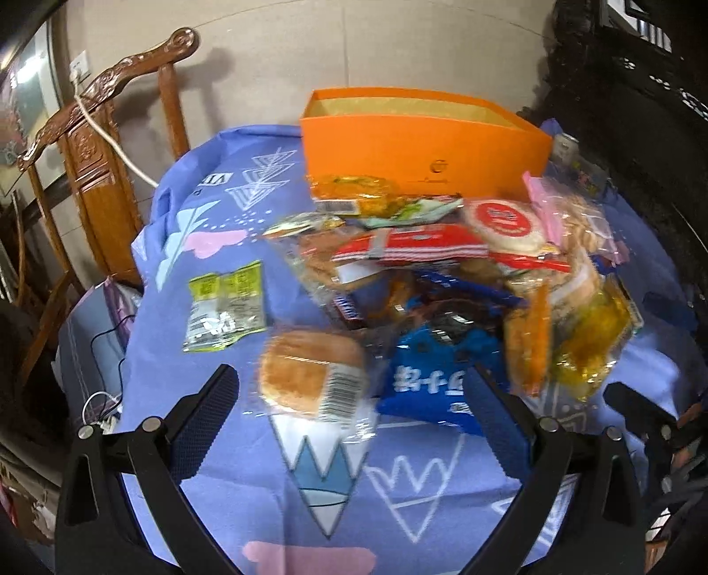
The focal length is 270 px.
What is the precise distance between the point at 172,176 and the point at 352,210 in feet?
1.09

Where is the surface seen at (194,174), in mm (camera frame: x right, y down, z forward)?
(-273, -205, 388)

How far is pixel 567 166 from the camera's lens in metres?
0.39

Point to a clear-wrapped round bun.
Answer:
[310, 376]

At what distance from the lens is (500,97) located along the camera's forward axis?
0.45 meters

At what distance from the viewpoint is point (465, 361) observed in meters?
0.14

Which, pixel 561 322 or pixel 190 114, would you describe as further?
pixel 190 114

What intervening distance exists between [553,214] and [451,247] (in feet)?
0.38

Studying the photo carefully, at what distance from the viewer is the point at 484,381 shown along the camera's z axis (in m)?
0.09

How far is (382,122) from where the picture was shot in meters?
0.25

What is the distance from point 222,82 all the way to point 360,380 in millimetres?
618

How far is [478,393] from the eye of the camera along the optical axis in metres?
0.09

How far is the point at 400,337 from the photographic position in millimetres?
170

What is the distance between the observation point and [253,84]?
0.42 meters

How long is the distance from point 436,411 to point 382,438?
42 mm

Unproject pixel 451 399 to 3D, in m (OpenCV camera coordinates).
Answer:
(0.060, 0.064, 0.144)

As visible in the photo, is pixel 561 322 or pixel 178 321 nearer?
pixel 561 322

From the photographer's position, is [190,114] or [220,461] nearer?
[220,461]
